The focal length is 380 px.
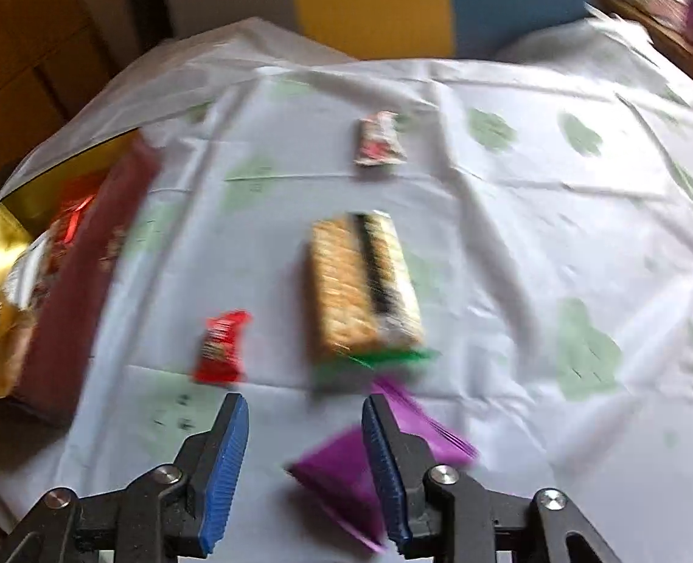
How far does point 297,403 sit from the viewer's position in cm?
17.6

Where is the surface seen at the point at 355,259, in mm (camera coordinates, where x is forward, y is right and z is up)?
(205, 5, 12)

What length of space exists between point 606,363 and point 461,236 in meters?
0.119

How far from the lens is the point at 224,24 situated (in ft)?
2.593

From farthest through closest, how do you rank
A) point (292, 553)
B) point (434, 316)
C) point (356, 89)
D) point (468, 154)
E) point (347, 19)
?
point (347, 19) → point (356, 89) → point (468, 154) → point (434, 316) → point (292, 553)

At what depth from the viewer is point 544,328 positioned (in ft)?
0.605

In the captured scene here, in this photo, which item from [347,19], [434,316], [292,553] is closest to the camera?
[292,553]

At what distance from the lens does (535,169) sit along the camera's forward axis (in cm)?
26.1

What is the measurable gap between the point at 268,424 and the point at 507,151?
0.270 m

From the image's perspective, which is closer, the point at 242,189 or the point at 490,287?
the point at 490,287

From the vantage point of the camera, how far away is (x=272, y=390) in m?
0.182

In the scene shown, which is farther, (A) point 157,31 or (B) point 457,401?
(A) point 157,31

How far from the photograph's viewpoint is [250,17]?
0.772 metres

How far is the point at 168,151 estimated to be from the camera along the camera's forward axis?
34.1cm

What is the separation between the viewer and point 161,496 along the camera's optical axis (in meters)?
0.059

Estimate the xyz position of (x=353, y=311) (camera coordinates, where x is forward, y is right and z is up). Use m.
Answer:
(0.186, 0.003, -0.015)

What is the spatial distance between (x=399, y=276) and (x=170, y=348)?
0.455 feet

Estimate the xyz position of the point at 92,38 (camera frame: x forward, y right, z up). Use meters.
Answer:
(0.972, -0.939, 0.979)

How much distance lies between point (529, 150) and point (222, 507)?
320 millimetres

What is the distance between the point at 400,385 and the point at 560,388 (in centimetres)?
8.5

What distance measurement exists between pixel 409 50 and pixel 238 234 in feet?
2.637

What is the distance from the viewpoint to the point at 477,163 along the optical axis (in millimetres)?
268

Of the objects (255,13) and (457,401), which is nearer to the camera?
(457,401)
